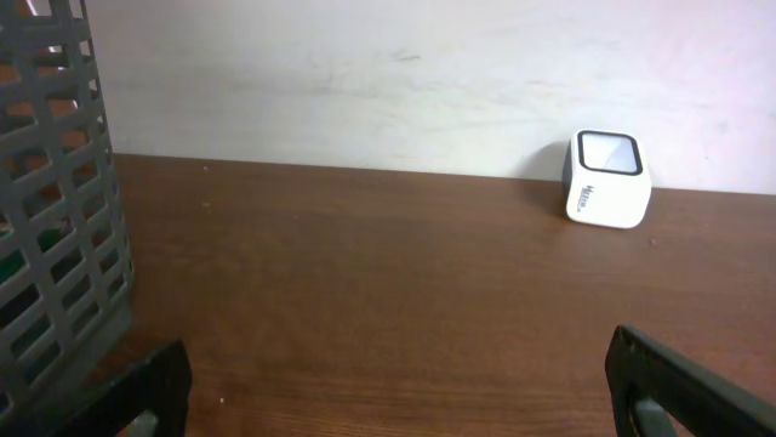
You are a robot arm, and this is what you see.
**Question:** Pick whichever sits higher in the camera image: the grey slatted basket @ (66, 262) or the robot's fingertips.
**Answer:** the grey slatted basket @ (66, 262)

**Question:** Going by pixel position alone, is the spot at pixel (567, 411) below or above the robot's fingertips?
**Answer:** below

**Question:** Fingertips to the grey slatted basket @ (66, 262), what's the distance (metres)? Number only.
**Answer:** 0.253

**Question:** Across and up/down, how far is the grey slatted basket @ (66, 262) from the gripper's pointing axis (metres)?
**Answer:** 0.203 left, then 0.061 down

